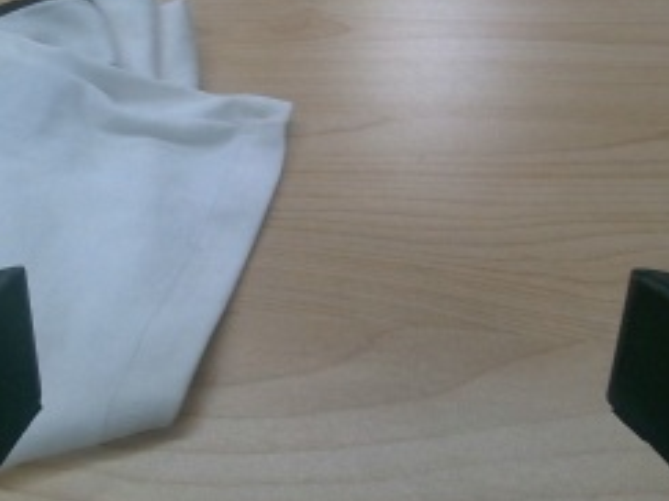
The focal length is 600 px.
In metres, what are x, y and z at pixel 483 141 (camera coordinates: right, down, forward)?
(0.057, -0.043, 0.242)

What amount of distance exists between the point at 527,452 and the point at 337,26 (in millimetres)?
207

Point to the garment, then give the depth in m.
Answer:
(34,177), 0.200 m

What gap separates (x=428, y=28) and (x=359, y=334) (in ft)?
0.540

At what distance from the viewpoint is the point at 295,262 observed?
207 mm

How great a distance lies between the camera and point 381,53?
275mm

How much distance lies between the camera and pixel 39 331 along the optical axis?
171 mm

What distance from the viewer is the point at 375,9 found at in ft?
0.968

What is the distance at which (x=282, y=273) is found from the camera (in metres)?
0.205

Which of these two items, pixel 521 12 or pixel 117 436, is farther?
pixel 521 12

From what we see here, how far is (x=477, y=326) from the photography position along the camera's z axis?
19.4 centimetres

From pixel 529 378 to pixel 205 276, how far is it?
0.105 meters

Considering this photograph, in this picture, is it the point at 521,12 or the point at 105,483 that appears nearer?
the point at 105,483

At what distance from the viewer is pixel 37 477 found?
16.3cm

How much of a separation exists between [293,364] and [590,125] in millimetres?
155

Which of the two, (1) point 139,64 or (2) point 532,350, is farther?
(1) point 139,64

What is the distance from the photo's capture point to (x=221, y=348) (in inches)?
7.39

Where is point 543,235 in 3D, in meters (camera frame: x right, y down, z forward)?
(0.071, -0.005, 0.215)
